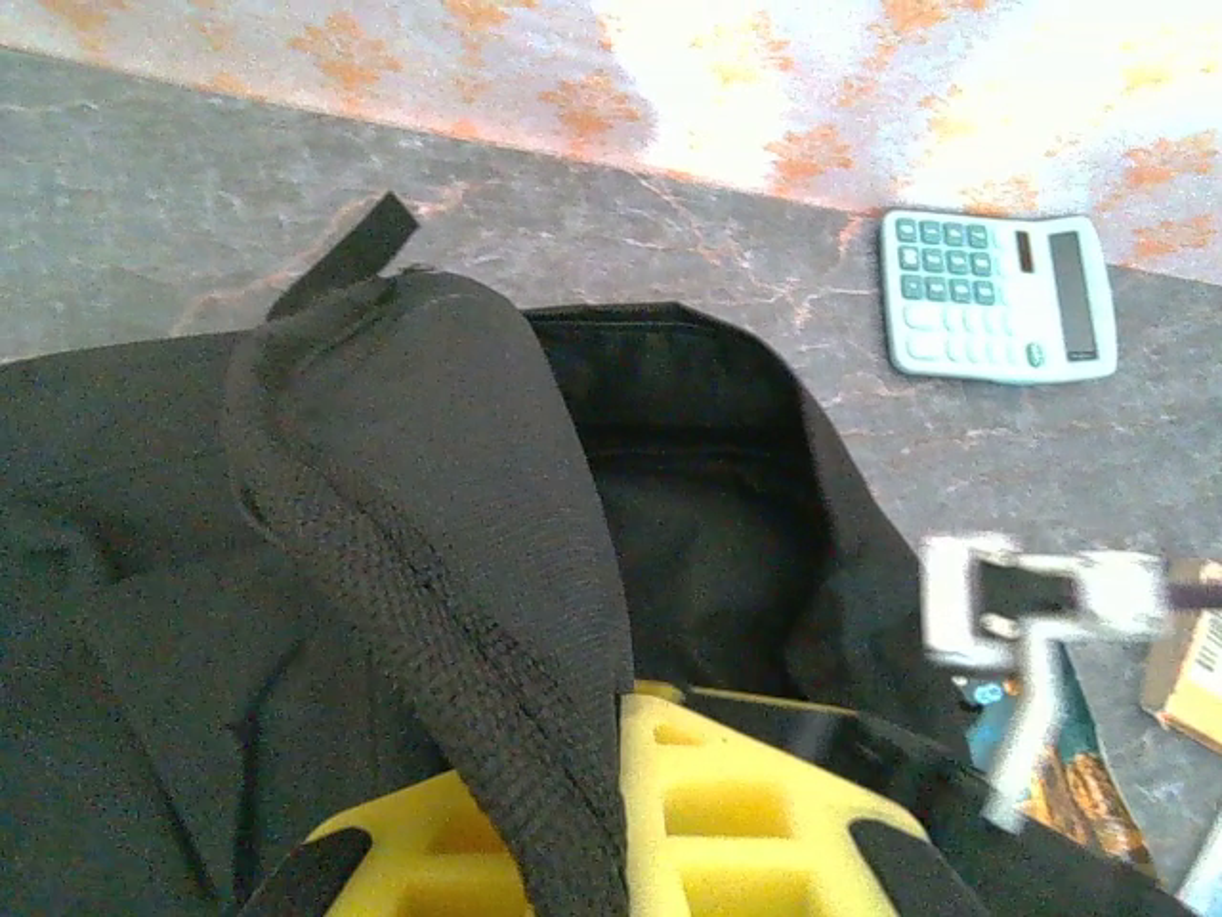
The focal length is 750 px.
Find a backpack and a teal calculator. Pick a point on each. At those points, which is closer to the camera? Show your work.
Backpack: pixel (652, 524), depth ≈ 34.2 cm
Teal calculator: pixel (999, 300), depth ≈ 50.1 cm
Comparison: 34.2 < 50.1
Closer: backpack
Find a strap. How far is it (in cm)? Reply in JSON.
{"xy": [384, 230], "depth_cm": 43.6}
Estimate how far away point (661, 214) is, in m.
0.48
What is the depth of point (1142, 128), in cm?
44.1
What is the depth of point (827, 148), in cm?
47.0
